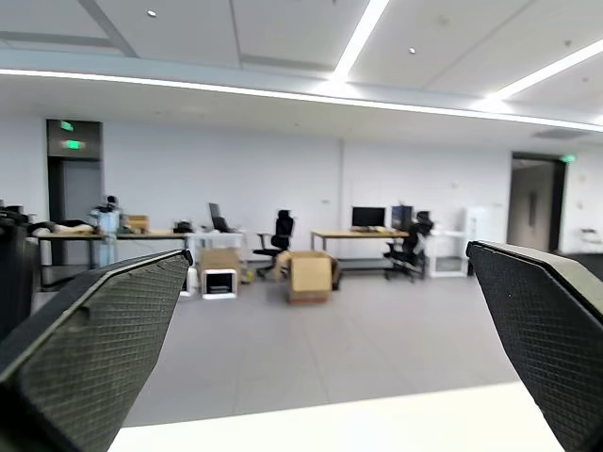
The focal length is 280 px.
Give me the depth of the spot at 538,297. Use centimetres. Its depth is about 6.6cm.
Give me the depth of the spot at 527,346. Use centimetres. Its depth is about 7.1cm.
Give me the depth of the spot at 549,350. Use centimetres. Its depth is about 6.4cm.
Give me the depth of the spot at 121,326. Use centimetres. Its depth is about 6.2cm.
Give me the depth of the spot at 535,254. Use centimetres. Its depth is about 7.1cm.
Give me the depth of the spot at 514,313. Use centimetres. Its depth is about 7.5cm.
